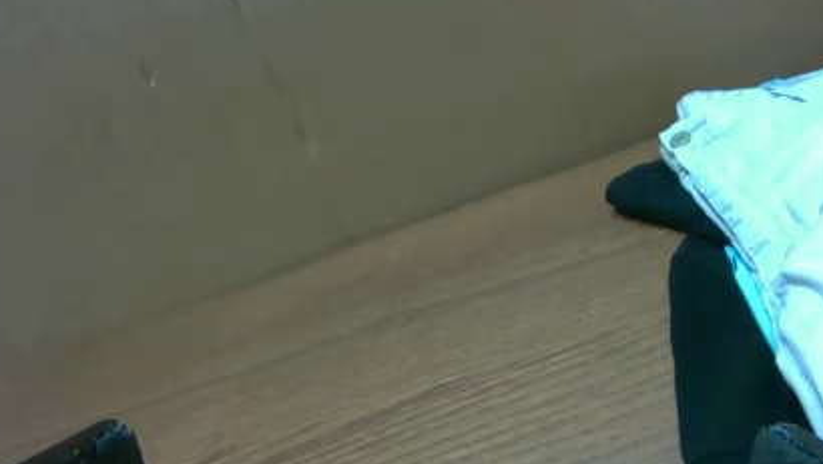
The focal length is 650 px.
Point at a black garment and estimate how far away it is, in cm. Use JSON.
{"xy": [647, 195], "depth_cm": 49.0}
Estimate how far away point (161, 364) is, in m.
0.580
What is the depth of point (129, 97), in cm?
57.5
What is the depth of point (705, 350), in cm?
34.0
